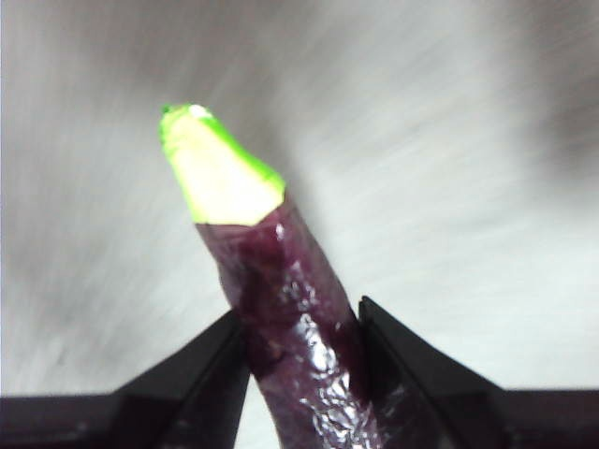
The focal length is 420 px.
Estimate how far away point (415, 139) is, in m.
0.219
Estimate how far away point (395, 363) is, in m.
0.092
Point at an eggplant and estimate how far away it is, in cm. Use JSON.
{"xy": [282, 285], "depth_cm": 9.6}
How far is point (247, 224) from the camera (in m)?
0.090
